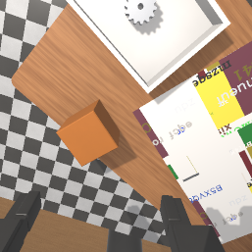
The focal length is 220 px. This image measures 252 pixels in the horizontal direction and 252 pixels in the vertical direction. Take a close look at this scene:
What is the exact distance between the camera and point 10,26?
10.59 inches

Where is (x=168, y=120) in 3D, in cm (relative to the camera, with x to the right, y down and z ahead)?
(6.1, -0.8, 31.2)

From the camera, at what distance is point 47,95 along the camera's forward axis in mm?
300

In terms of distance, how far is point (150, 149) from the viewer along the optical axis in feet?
1.08

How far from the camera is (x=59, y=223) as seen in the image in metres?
1.60

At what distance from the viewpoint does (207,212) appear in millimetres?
371

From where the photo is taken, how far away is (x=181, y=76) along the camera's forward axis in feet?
0.95

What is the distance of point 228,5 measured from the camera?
260 millimetres

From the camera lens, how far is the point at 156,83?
0.851ft

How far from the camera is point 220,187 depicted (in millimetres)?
353
